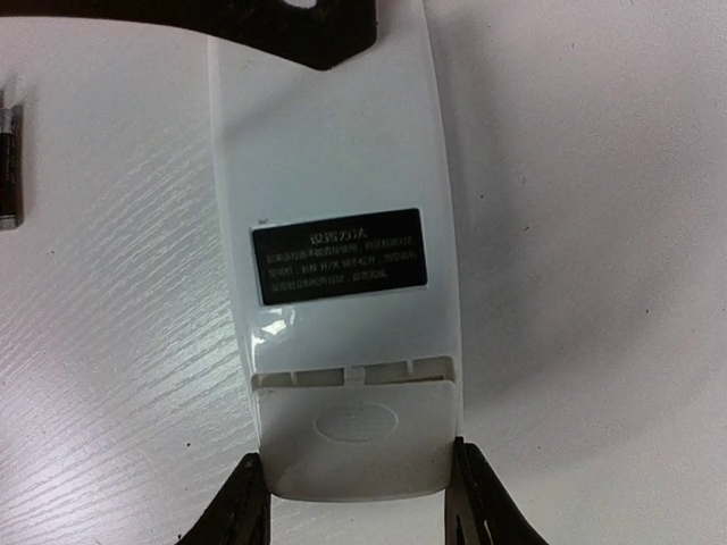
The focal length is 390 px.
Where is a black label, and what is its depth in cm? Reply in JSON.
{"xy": [339, 257], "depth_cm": 8.5}
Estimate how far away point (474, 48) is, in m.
0.095
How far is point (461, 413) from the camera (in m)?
0.109
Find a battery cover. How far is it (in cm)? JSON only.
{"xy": [357, 437], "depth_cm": 8.7}
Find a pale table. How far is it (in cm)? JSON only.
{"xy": [591, 227], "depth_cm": 10.2}
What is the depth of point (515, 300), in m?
0.105
